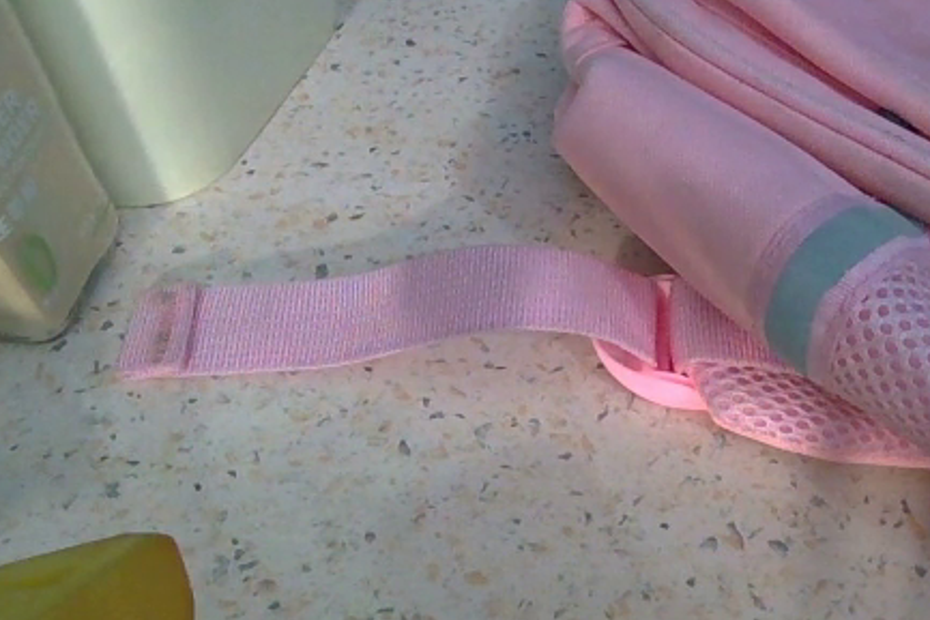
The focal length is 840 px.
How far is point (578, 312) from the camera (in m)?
0.19
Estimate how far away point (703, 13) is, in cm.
21.4
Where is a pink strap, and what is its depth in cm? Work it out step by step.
Location: (310, 325)
Edges: (134, 318), (656, 301)
Span in pixels = √((656 − 134)² + (318 − 301)²) = 522 px
Physical span ≈ 12.5 cm
Distance = focal length × physical span ÷ span in pixels = 840 × 12.5 ÷ 522 = 20.1 cm
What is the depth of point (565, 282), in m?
0.19
